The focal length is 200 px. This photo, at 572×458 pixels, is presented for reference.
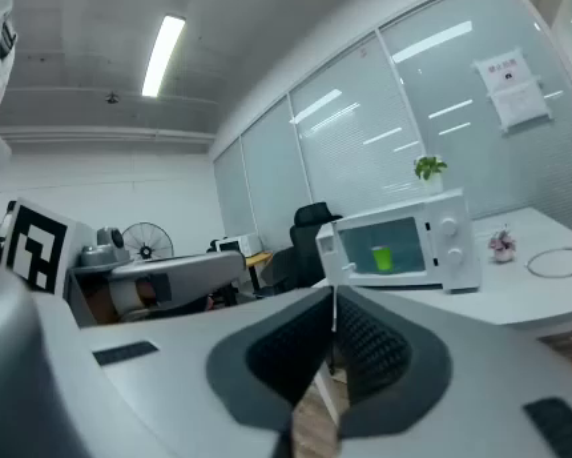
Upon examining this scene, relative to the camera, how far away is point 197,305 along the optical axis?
0.176 meters

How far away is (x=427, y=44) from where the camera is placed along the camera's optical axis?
75.4 cm

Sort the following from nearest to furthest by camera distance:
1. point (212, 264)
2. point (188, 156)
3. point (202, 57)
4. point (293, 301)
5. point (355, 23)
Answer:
point (293, 301) < point (212, 264) < point (355, 23) < point (202, 57) < point (188, 156)

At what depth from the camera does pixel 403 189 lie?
46.85 inches

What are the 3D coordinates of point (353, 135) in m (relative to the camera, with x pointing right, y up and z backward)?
(0.509, 0.734, -1.388)

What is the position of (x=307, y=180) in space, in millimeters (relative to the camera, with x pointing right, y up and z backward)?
(199, 457, -1856)

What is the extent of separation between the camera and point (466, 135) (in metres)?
0.783

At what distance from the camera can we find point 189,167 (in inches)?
133.30

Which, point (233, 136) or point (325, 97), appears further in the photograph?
point (233, 136)

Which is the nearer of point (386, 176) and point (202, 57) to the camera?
point (386, 176)

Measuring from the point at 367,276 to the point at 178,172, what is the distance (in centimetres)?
356.7

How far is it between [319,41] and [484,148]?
174.5 cm

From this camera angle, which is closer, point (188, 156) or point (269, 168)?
point (269, 168)

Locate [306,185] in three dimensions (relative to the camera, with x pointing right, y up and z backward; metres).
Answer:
(0.189, 0.409, -1.878)

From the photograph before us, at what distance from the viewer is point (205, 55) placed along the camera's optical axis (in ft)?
7.533

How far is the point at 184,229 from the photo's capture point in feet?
10.740

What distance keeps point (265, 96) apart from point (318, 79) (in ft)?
2.713

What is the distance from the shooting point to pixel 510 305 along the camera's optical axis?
24.7 centimetres

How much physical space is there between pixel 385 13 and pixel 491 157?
4.607ft

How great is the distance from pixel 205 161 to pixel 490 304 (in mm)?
3989

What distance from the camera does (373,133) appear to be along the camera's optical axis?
4.129ft

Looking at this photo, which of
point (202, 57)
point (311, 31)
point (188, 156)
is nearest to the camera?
point (311, 31)

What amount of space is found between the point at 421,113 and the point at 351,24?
109.0cm
